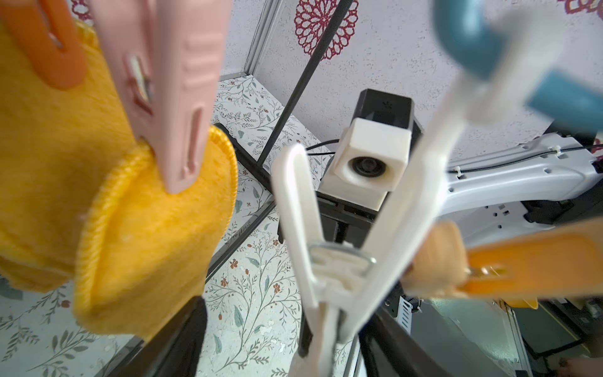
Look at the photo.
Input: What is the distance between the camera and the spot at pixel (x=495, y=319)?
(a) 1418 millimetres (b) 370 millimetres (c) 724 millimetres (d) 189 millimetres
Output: c
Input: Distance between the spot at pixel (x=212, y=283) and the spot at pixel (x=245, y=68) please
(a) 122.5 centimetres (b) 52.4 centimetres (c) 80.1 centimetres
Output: c
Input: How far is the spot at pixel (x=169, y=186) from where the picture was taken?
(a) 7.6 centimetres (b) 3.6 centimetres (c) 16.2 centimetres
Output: a
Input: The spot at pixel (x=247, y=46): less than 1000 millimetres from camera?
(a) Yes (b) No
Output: a
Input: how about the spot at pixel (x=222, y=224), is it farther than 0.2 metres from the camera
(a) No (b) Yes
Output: a
